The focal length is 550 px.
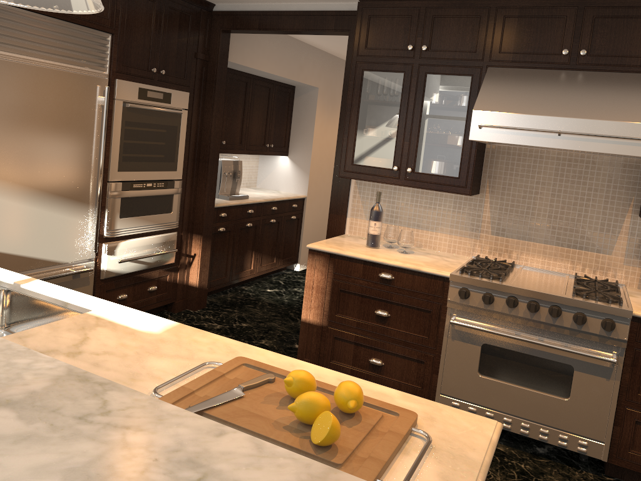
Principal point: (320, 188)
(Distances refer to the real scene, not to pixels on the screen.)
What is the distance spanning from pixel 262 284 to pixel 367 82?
2886mm

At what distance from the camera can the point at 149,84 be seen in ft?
13.3

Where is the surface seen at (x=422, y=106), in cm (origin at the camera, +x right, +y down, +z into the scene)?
(65, -52, 353)

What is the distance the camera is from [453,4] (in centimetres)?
342

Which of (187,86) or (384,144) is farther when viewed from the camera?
(187,86)

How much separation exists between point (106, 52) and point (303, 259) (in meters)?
3.63

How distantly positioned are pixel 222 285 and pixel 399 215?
2.09m

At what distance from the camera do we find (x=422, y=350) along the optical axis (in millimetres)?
3265

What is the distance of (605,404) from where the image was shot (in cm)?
283

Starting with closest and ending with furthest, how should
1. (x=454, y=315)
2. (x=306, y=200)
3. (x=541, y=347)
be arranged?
(x=541, y=347)
(x=454, y=315)
(x=306, y=200)

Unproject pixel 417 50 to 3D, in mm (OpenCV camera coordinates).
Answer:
(618, -880, 3529)

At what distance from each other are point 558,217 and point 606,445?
51.4 inches

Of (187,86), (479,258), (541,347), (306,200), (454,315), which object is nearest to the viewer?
(541,347)

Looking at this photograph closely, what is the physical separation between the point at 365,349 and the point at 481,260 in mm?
916

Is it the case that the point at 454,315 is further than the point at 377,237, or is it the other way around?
the point at 377,237

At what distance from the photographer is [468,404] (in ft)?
10.3

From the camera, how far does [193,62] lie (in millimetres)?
4450

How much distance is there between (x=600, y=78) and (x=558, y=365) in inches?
61.9

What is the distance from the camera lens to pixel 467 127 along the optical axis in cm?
341

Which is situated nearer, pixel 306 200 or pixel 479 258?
pixel 479 258

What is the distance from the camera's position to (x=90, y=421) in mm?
900

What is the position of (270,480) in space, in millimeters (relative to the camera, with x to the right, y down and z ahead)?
(-73, 421, 799)

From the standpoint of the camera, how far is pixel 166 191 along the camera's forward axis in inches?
170
